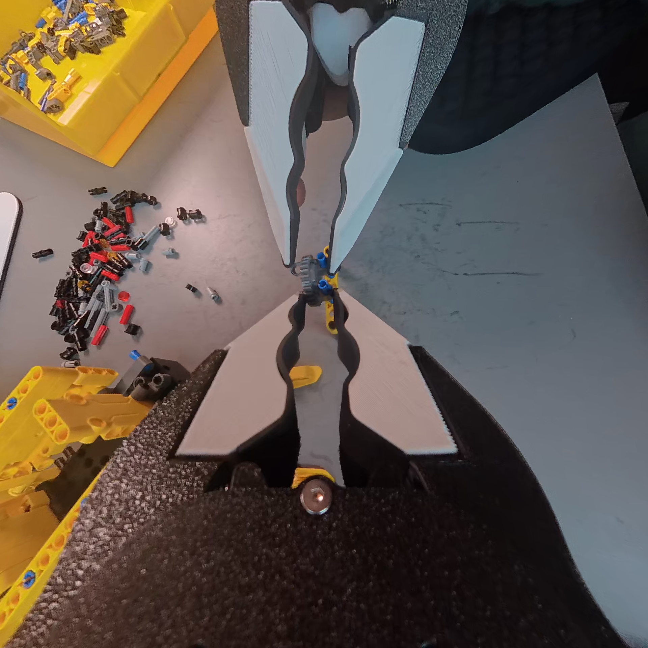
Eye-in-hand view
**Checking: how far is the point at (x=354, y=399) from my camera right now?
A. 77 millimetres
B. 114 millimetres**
A. 77 millimetres

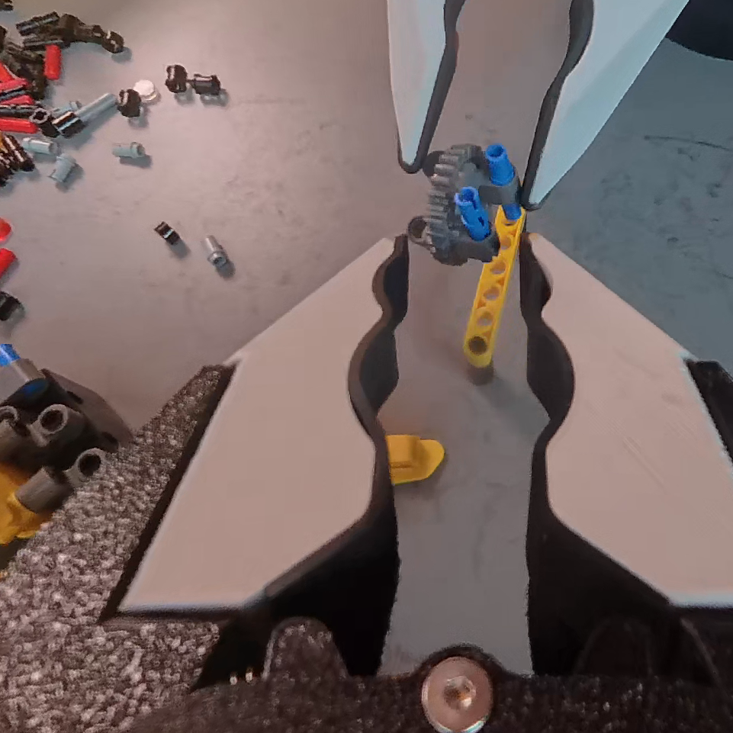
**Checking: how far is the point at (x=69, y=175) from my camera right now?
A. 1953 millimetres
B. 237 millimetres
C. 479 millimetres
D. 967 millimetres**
B. 237 millimetres

